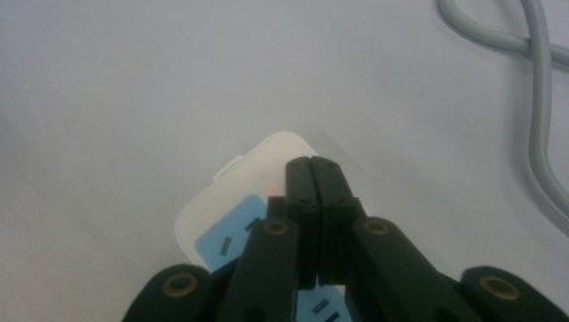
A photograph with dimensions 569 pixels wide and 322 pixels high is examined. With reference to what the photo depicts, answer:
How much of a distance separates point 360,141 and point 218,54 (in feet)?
0.316

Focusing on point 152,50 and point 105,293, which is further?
point 152,50

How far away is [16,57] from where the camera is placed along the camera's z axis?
17.6 cm

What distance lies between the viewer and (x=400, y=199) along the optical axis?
0.496 ft

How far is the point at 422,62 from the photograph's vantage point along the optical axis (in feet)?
0.540

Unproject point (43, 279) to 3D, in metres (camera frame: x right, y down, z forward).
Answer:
(-0.125, 0.062, 0.150)

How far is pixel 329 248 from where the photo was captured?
80mm

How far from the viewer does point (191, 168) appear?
0.159 meters

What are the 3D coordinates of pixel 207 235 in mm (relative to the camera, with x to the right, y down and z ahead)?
(-32, 31, 123)

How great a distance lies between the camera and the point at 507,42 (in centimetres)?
16.0

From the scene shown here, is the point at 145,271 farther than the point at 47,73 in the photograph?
No

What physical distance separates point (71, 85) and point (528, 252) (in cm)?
26.4

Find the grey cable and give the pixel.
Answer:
(536, 101)

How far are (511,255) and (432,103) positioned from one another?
0.086 m

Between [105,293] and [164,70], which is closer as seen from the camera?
[105,293]

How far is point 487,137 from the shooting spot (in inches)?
6.10

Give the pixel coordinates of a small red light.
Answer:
[273, 189]

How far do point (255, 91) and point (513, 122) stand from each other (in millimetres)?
141

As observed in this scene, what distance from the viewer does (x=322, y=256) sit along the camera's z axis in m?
0.081
